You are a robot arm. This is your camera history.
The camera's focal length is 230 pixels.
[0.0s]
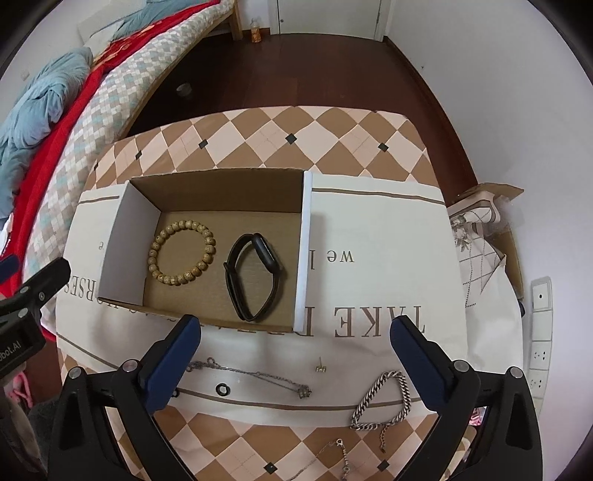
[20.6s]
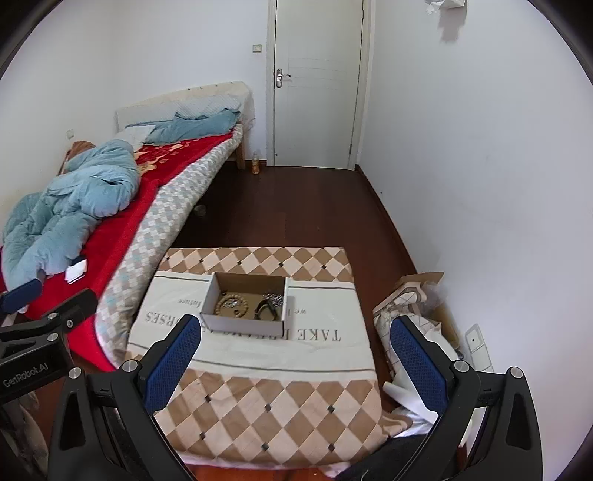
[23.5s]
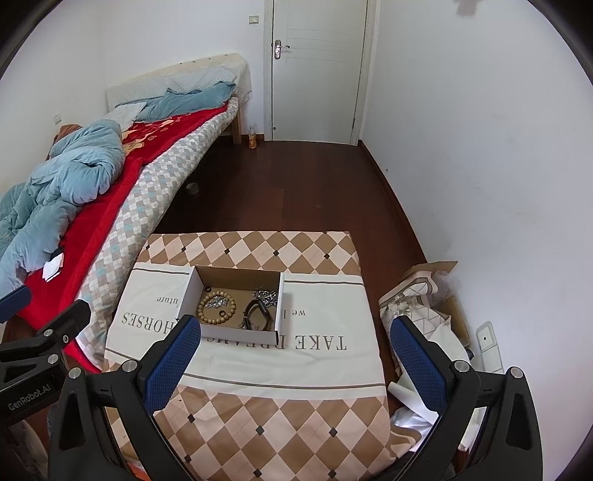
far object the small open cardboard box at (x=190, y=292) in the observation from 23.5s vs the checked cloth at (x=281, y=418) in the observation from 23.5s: small open cardboard box
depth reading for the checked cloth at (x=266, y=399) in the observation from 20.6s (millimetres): 372
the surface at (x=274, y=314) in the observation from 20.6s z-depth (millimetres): 500
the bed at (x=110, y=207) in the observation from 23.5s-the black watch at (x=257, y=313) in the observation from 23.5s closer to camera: black watch
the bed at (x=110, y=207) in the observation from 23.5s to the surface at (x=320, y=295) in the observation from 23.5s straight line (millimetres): 715
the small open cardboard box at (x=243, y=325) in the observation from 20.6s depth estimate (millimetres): 454
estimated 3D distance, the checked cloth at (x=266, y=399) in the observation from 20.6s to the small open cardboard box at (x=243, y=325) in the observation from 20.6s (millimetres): 164
